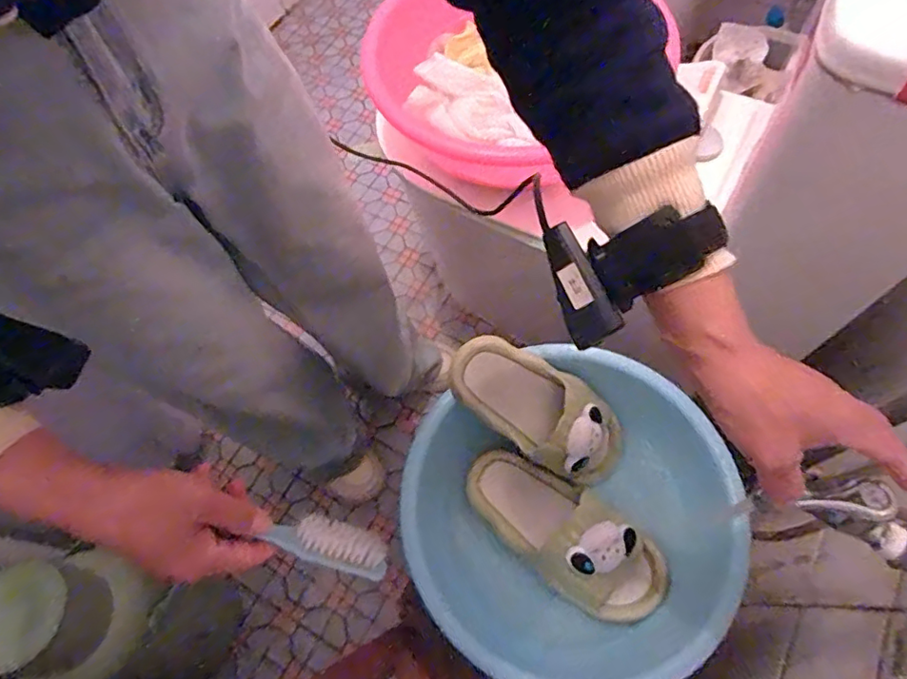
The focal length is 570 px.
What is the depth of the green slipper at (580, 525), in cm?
62.2
